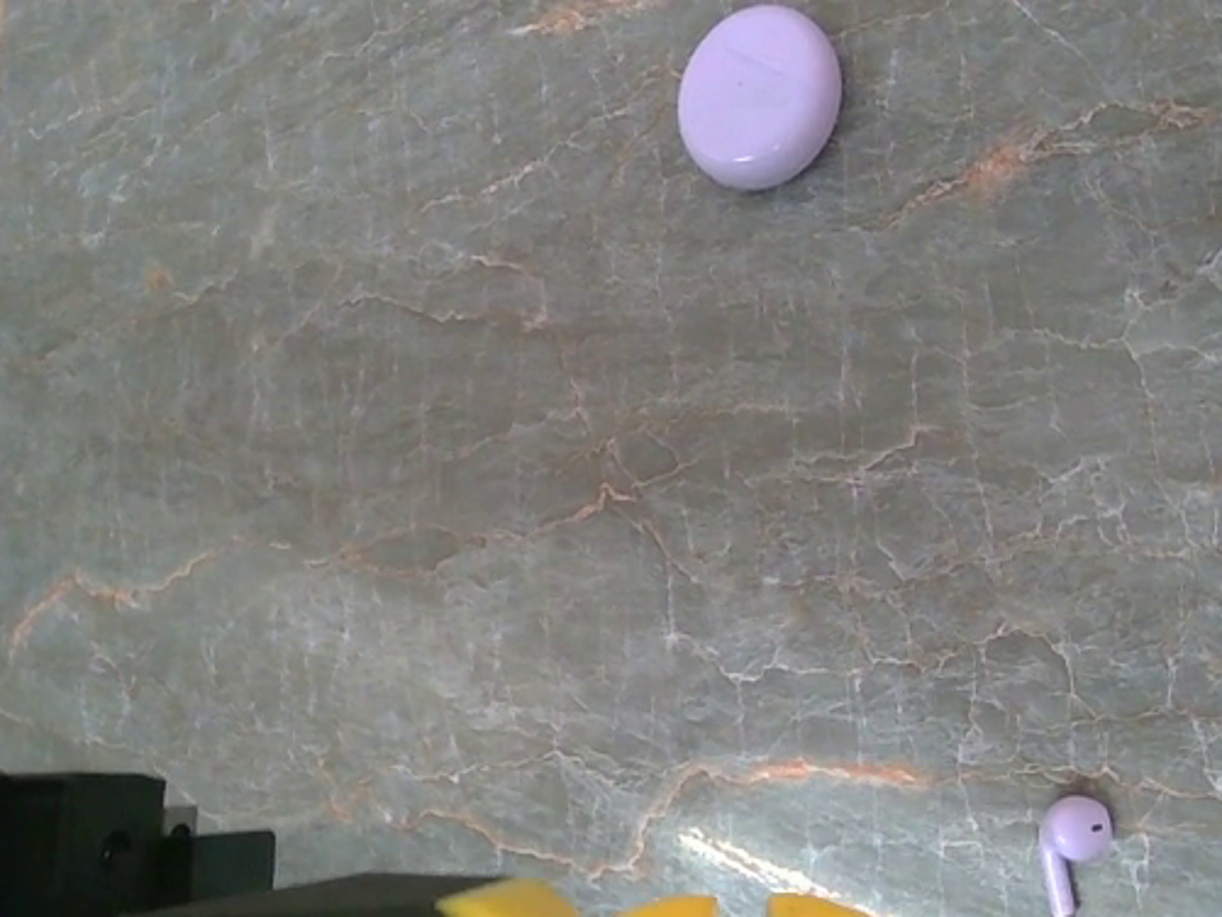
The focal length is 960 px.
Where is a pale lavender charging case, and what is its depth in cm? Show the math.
Pixel: (764, 79)
Opposite edges: (679, 97), (840, 97)
Apparent size = 840 − 679 = 161 px
True size ≈ 4.7 cm
Distance = focal length × true size / apparent size = 960 × 4.7 / 161 = 28.0 cm
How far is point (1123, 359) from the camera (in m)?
0.240
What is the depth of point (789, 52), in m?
0.261
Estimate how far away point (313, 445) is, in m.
0.383
